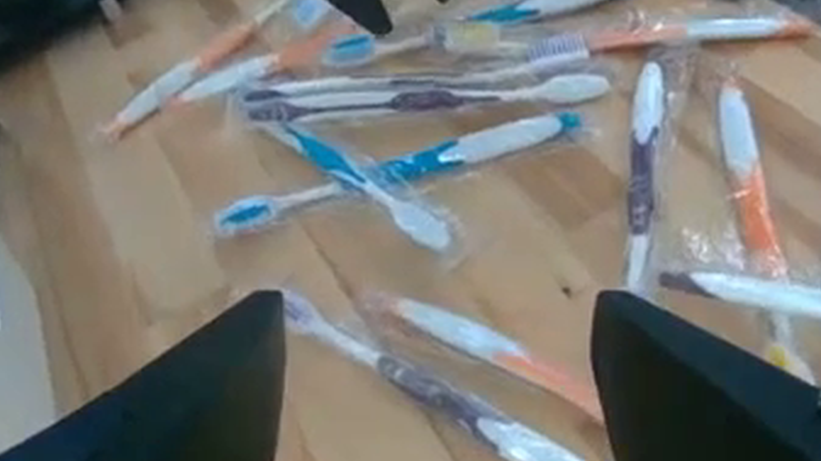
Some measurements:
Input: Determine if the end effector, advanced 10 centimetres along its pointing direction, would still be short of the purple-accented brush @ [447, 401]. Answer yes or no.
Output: yes
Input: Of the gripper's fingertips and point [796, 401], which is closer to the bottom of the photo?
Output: point [796, 401]
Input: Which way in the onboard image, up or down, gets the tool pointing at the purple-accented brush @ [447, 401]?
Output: down
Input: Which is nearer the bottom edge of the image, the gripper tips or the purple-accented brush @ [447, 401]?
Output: the purple-accented brush @ [447, 401]
